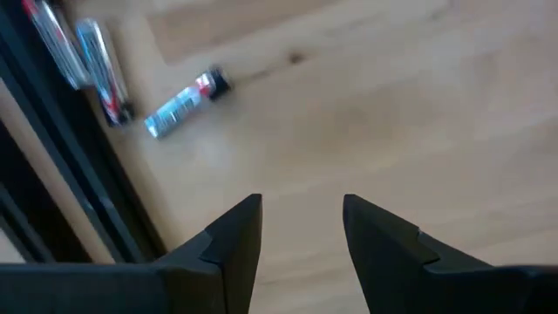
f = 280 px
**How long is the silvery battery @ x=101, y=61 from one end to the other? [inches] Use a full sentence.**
The object referred to as the silvery battery @ x=101, y=61 is roughly 2.1 inches long.

